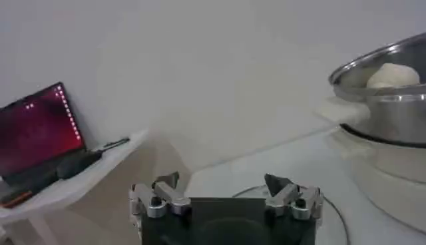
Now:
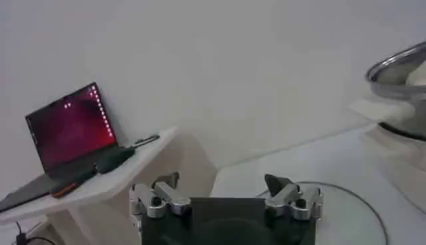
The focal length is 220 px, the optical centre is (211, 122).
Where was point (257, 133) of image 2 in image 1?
[231, 135]
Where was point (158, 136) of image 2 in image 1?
[128, 139]
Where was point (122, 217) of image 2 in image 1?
[91, 225]
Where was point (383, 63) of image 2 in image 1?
[345, 67]
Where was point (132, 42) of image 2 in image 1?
[101, 41]
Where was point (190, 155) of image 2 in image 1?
[163, 158]
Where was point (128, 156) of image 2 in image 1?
[94, 161]
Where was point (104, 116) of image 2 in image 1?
[71, 118]
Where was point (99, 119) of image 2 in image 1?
[66, 121]
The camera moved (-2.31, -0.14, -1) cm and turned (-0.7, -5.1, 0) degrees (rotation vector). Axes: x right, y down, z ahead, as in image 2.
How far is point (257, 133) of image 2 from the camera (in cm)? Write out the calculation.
In image 1: (231, 135)
Lens distortion: small
Without the rotation = (231, 135) rotated by (0.7, 5.1, 0) degrees = (251, 132)
Disparity in x = 251 − 257 = -6 px, too small to triangulate
Depth ≈ 73.5 cm
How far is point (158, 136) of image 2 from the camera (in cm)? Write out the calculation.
In image 1: (128, 139)
Lens distortion: small
Without the rotation = (128, 139) rotated by (0.7, 5.1, 0) degrees = (150, 136)
Disparity in x = 150 − 158 = -8 px, too small to triangulate
Depth ≈ 68.8 cm
